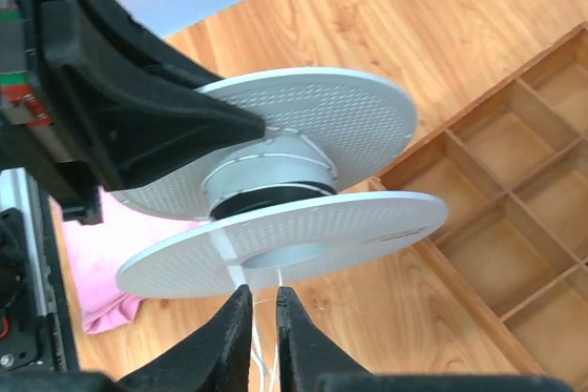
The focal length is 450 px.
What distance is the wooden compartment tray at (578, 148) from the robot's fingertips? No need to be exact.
40 centimeters

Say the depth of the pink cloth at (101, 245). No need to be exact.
51 centimeters

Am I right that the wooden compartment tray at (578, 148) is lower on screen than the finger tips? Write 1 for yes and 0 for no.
0

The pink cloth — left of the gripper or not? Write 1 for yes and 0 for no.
1

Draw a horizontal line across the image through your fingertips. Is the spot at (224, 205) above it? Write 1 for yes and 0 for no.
1

